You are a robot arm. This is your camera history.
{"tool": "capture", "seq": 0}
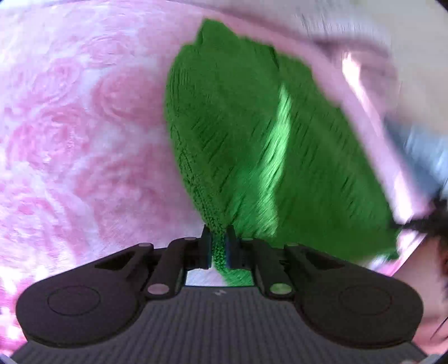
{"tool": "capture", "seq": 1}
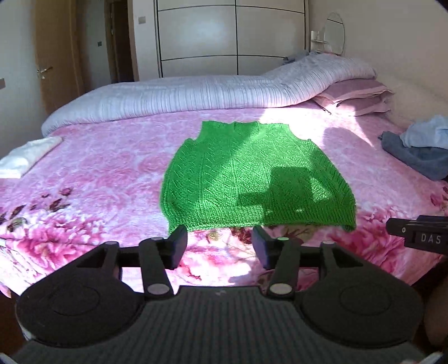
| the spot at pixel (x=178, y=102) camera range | 0.881 m |
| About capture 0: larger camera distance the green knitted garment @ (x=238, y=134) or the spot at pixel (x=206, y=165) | The green knitted garment @ (x=238, y=134) |
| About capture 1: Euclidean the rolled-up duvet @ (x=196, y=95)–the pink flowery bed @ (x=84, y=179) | 0.618 m |
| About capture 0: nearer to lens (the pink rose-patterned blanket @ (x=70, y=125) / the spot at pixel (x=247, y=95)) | The pink rose-patterned blanket @ (x=70, y=125) |
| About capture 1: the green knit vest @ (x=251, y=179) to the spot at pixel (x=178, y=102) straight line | 0.620 m |
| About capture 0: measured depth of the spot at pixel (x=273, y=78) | 0.361 m |
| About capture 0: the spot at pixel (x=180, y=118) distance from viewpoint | 0.226 m |
